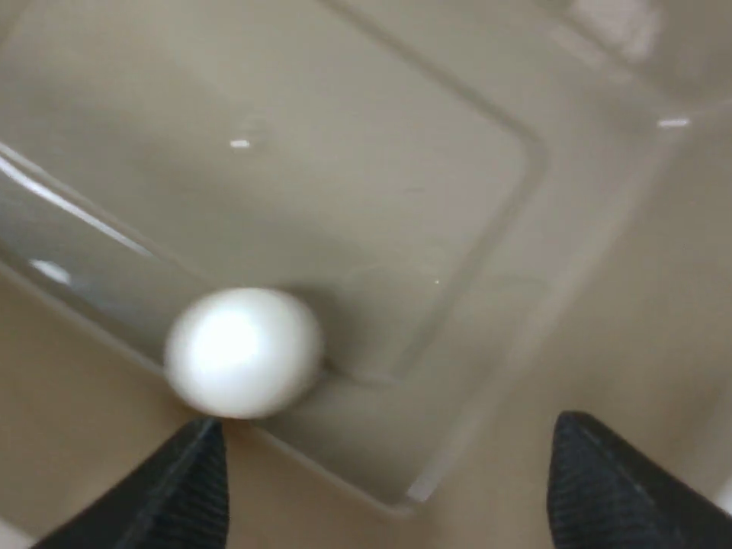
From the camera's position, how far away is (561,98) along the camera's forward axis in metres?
0.23

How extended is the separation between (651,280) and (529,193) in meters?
0.05

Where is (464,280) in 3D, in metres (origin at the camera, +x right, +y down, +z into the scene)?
(0.033, 0.002, 0.234)

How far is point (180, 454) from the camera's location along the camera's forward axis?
0.10 meters

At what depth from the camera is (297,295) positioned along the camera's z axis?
0.23 meters

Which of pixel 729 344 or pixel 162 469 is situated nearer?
pixel 162 469

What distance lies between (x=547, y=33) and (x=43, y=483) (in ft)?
0.65

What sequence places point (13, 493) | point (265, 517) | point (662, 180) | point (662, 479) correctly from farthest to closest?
point (662, 180)
point (265, 517)
point (13, 493)
point (662, 479)

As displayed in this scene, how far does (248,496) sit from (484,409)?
8.4 centimetres

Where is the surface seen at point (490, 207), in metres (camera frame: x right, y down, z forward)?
(0.042, -0.023, 0.233)

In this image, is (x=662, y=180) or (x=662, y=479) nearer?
(x=662, y=479)

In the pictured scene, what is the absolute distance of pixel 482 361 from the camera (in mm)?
235

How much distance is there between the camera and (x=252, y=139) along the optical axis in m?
0.23

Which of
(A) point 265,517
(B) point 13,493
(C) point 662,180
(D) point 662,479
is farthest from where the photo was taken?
(C) point 662,180

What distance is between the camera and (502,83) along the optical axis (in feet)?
0.76

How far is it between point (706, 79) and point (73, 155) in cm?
20.4

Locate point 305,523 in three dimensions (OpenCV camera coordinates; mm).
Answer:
(-18, 73, 201)

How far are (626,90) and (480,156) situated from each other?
0.173ft

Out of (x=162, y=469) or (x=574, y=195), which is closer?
(x=162, y=469)

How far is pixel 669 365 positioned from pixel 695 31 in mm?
103

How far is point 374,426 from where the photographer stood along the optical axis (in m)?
0.23

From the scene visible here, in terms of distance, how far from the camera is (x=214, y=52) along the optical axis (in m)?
0.23

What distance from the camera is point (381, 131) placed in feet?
0.76
